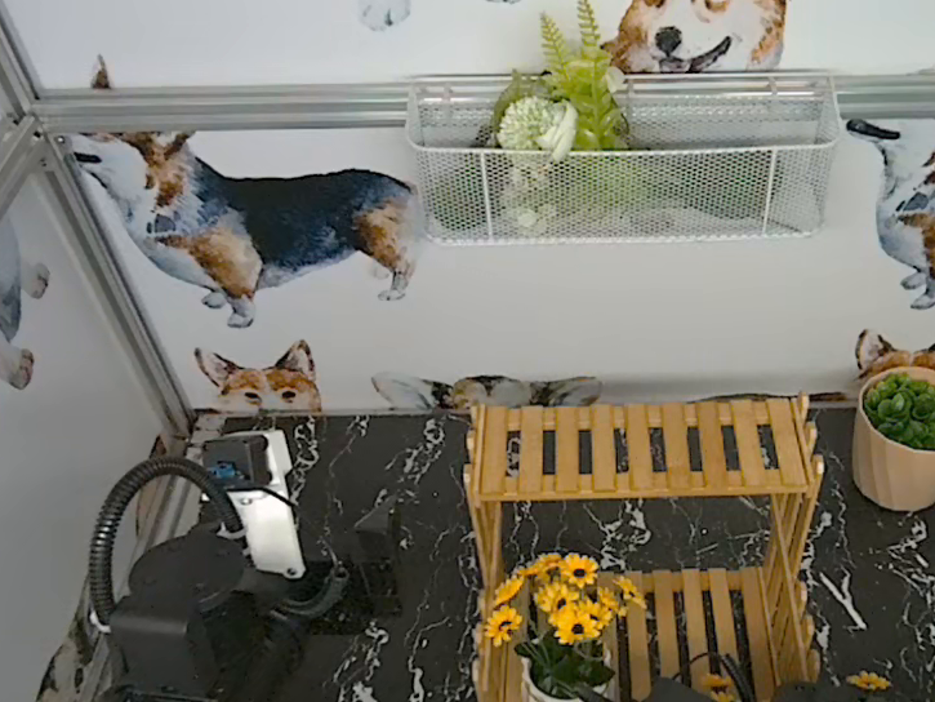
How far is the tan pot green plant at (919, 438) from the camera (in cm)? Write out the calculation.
Real size ≈ 16.6 cm
Edge pixels: (919, 367), (919, 510)
Size in the image = 510 - 367 = 143 px
Focal length ≈ 960 px
Depth = focal length · real size / size in the image = 960 · 16.6 / 143 = 111.4 cm
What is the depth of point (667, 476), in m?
0.804
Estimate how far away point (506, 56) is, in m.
0.888
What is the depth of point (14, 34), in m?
0.894
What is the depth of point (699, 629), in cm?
101.3
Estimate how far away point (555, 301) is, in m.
1.149
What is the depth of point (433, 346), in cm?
122.0
